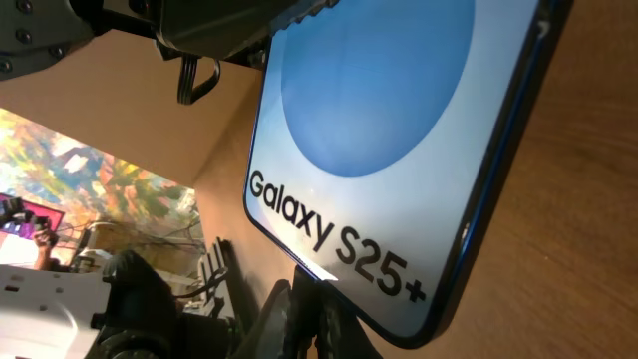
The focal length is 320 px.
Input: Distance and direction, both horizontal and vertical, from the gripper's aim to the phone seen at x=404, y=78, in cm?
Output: right 1.8 cm and up 6.2 cm
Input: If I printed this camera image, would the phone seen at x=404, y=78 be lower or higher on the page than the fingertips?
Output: higher
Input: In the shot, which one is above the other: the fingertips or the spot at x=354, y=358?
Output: the fingertips
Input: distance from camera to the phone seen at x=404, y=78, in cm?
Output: 6.6 cm
